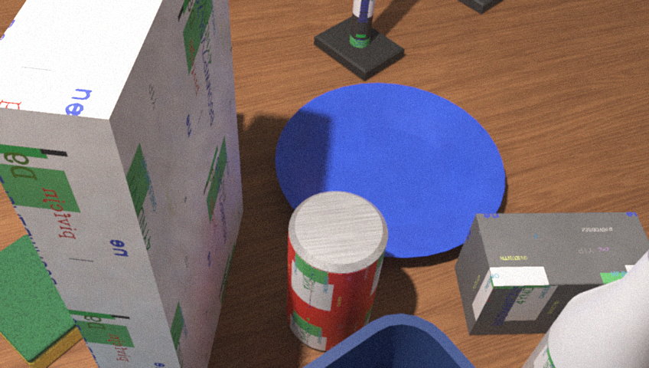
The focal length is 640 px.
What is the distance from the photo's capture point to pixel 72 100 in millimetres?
225

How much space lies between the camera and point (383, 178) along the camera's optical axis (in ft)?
1.98

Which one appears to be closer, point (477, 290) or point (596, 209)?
point (477, 290)

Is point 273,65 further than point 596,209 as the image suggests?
Yes

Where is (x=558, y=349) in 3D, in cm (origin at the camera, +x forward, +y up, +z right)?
(36.6, -9.5, 13.4)

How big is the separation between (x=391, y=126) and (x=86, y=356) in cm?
35.1

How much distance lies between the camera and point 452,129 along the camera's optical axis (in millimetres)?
634

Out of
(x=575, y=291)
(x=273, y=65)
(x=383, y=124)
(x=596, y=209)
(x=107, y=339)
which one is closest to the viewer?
(x=107, y=339)

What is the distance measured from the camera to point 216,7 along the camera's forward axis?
14.66 inches

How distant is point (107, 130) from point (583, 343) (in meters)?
0.27

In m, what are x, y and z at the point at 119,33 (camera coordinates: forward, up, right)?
(0.250, 0.059, -0.080)

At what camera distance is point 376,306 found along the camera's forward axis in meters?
0.52

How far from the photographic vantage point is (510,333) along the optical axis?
0.51 meters

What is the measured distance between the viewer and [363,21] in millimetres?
678

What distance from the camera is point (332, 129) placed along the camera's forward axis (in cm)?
63.3

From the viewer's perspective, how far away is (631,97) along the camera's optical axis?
701 millimetres

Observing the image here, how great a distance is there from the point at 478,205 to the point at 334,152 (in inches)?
5.73

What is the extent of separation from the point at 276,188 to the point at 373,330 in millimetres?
207

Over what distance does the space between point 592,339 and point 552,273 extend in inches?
4.65

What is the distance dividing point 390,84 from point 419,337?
0.30 m

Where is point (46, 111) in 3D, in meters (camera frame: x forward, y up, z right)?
(0.222, 0.025, -0.097)

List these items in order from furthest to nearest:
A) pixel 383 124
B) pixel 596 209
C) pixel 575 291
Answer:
pixel 383 124 → pixel 596 209 → pixel 575 291

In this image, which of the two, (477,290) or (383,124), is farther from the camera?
(383,124)
